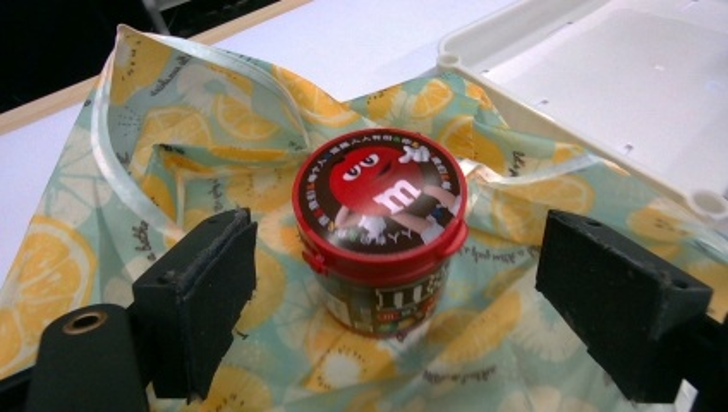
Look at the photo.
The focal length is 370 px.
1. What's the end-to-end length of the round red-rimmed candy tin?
Approx. 0.09 meters
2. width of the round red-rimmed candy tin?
Approx. 0.06 meters
